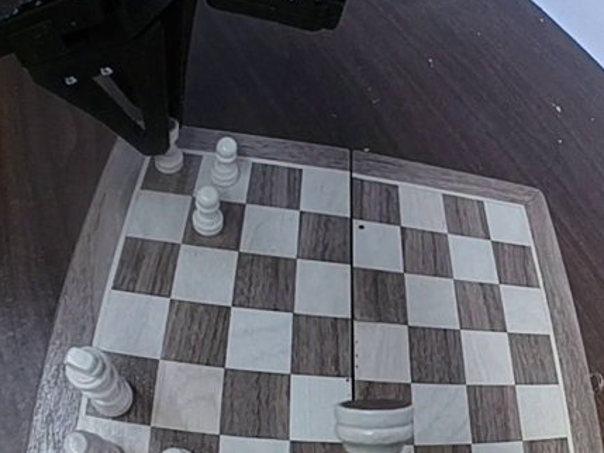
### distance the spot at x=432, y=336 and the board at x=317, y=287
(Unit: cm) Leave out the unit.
6.4

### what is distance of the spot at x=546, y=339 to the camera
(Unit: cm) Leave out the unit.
24.0

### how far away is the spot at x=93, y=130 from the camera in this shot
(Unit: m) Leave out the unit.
0.303

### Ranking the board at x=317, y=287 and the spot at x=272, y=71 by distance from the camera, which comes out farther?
spot at x=272, y=71

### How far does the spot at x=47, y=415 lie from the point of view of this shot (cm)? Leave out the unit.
17.8

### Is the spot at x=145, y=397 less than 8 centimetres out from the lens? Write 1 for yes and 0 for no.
0

